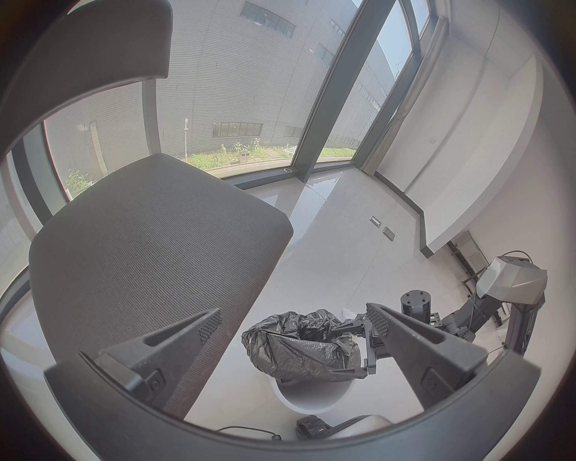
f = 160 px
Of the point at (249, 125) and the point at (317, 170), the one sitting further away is the point at (317, 170).
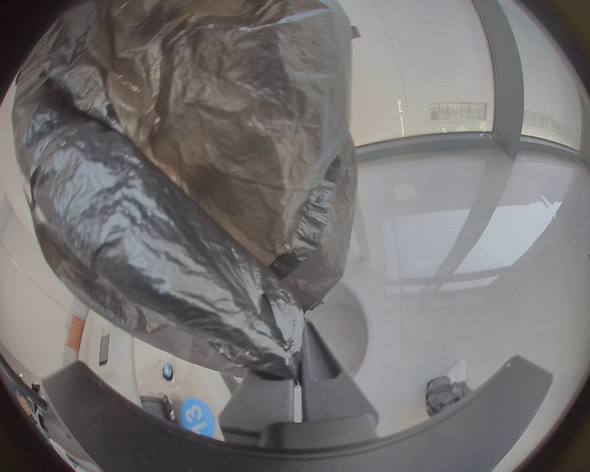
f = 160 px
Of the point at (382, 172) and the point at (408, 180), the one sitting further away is the point at (382, 172).
